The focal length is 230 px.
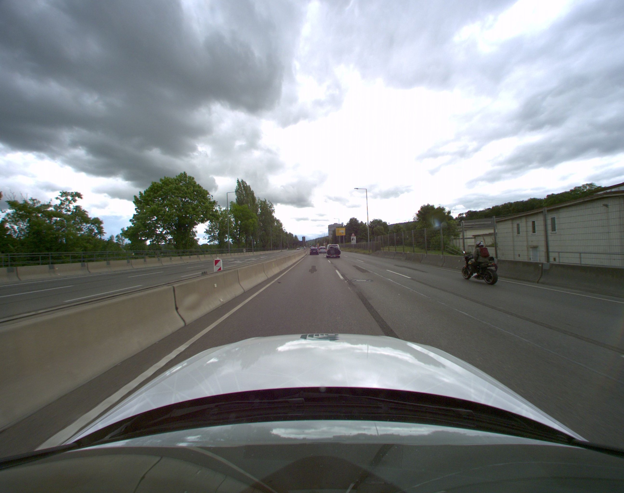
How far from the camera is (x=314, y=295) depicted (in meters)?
7.45

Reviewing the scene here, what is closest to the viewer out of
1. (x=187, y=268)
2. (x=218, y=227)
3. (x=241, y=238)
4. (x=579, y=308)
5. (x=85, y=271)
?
(x=579, y=308)

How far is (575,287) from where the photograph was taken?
25.8 ft

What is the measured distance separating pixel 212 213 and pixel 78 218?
1542 centimetres

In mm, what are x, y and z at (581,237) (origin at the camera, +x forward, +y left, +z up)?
(19222, -21817, 625)

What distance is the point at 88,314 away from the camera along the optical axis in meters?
2.93

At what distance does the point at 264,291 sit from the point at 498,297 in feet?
23.6

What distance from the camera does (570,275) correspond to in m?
8.15

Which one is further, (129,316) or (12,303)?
(12,303)

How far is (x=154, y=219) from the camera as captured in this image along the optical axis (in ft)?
114

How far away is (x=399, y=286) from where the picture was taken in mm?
8674

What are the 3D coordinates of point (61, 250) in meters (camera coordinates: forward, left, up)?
(18.52, 20.20, -0.41)

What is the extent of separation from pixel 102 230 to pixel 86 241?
2.65m

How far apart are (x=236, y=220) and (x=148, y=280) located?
4705 centimetres

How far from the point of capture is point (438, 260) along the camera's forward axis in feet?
56.0

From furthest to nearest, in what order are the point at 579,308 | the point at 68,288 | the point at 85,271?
the point at 85,271 → the point at 68,288 → the point at 579,308

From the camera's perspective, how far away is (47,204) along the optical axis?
22.0 meters

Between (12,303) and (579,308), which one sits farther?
(12,303)

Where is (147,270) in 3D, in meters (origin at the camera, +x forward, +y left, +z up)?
(18.58, 13.44, -1.96)

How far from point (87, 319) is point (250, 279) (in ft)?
20.7

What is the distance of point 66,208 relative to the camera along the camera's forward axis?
21.4m

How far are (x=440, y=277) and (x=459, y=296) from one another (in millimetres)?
4604
